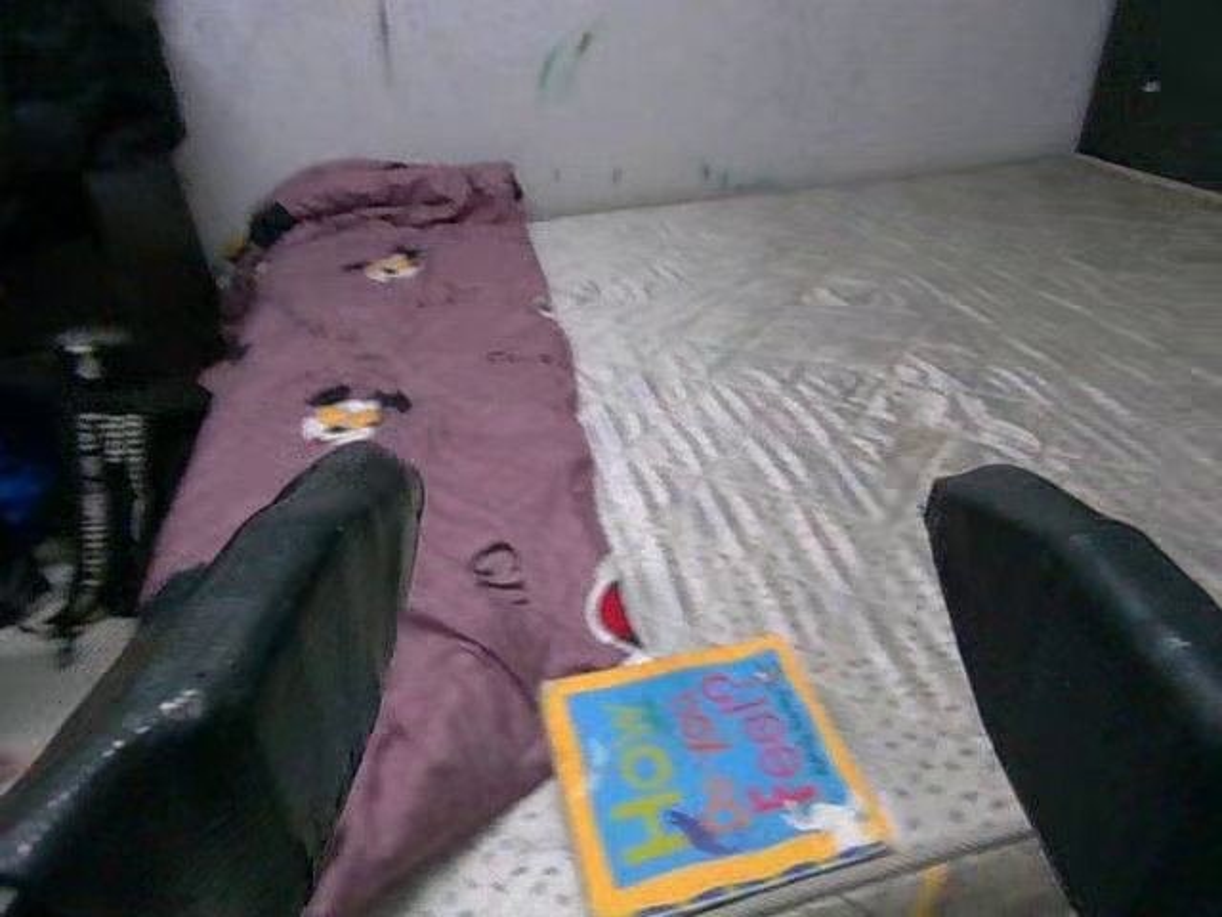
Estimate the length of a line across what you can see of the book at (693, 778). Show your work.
Actual size ≈ 18.4 cm
Edges: (566, 810), (840, 742)
Size in the image = √((840 − 566)² + (810 − 742)²) = 282 px
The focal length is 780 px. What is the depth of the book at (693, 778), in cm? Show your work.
Depth = focal length × actual size ÷ size in the image = 780 × 18.4 ÷ 282 = 50.9 cm
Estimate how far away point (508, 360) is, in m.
0.967
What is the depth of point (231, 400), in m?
0.942
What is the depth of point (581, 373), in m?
0.976
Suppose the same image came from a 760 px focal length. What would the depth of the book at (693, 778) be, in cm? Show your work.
Depth = focal length × actual size ÷ size in the image = 760 × 18.4 ÷ 282 = 49.6 cm
